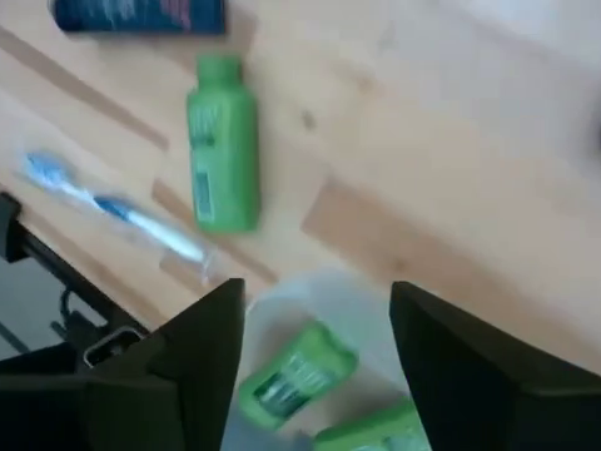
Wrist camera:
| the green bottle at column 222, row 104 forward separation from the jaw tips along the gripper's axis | 12.8 centimetres. |
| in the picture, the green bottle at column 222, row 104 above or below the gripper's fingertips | Above. |
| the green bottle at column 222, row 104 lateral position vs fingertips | Left 4.1 centimetres. |
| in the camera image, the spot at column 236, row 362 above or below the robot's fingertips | Below. |
